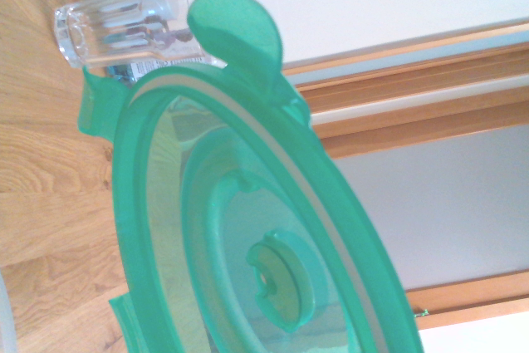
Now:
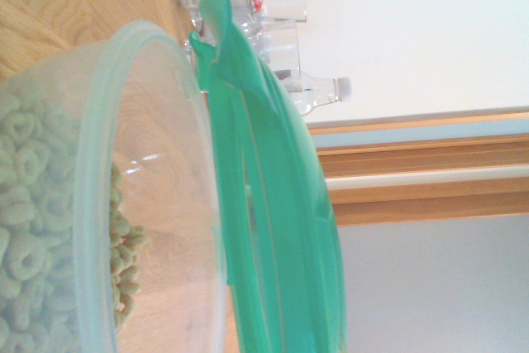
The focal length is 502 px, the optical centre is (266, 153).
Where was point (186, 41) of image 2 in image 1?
[57, 10]
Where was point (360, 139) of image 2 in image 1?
[321, 73]
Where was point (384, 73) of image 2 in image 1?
[329, 6]
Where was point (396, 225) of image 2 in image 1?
[367, 156]
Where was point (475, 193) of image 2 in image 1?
[443, 115]
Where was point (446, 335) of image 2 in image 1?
[423, 256]
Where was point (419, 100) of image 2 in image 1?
[371, 30]
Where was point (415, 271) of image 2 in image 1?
[389, 198]
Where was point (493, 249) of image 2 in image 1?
[464, 168]
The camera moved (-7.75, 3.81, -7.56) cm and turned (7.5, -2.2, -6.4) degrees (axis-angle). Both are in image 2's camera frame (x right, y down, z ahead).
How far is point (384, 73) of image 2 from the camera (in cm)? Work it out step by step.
Match in image 1: (329, 6)
Lens distortion: small
With the camera's turn undone = (329, 6) rotated by (-7.5, 2.2, 6.4) degrees = (359, 83)
Disparity in x = 359 - 384 = -25 px
Pixels from centre = 359 - 266 = 93 px
Depth = (focal length * move right - pixels from centre * move ahead) / disparity = (502 * (-7.75) - 93 * (-7.56)) / (-25) = (-3890.5 - (-703.08)) / (-25) = -3187.42 / (-25) = 127.5 cm
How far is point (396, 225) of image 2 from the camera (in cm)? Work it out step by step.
Match in image 1: (367, 156)
Lens distortion: small
With the camera's turn undone = (367, 156) rotated by (-7.5, 2.2, 6.4) degrees = (384, 235)
Disparity in x = 384 - 396 = -12 px
Pixels from centre = 384 - 266 = 118 px
Depth = (focal length * move right - pixels from centre * move ahead) / disparity = (502 * (-7.75) - 118 * (-7.56)) / (-12) = (-3890.5 - (-892.08)) / (-12) = -2998.42 / (-12) = 249.9 cm
